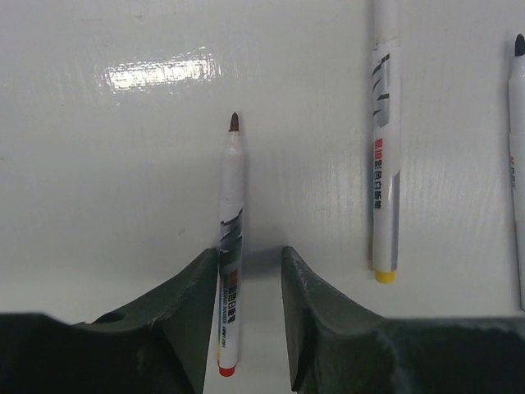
the yellow cap near (385, 278) sideways distance from gripper	Right 62 mm.
fingertips → the pen near (387, 43)	102 mm.
